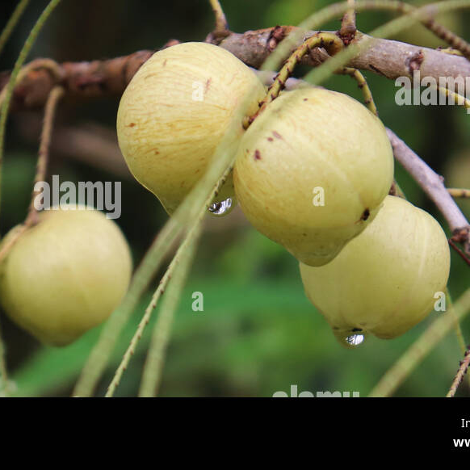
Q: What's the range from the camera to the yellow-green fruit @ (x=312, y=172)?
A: 19.7 cm or so.
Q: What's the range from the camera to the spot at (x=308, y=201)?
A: 19.8 cm or so.
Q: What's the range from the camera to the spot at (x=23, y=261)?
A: 26.1 cm or so.
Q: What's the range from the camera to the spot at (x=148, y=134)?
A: 20.7 cm or so.
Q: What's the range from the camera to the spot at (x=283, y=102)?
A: 19.7 cm or so.
